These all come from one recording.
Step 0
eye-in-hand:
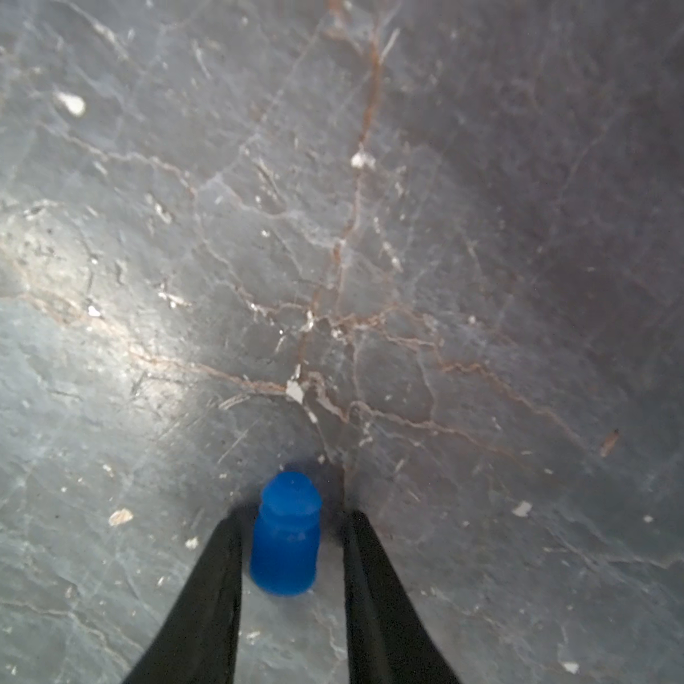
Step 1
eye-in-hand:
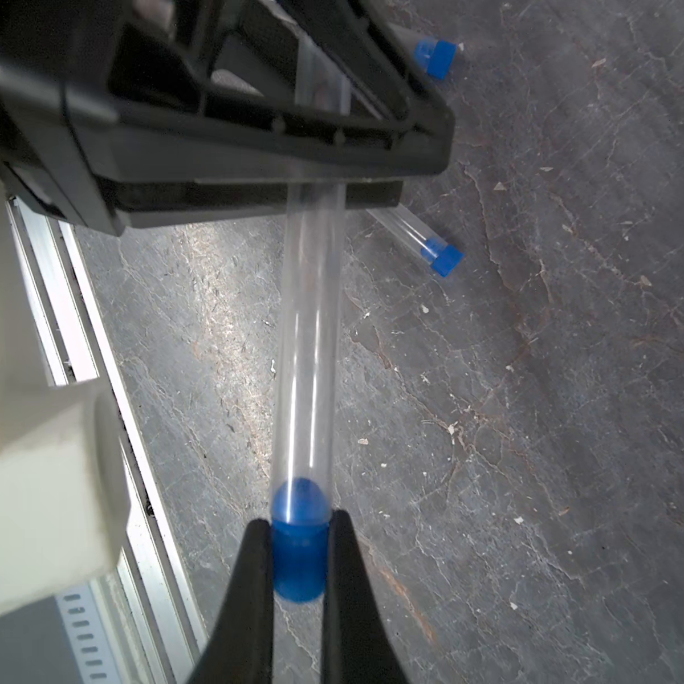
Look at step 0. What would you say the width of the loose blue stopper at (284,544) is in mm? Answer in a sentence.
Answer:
From the image, the width of the loose blue stopper at (284,544) is estimated at 16 mm.
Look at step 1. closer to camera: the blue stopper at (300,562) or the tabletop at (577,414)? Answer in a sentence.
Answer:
Between the blue stopper at (300,562) and the tabletop at (577,414), the one closer to the camera is the blue stopper.
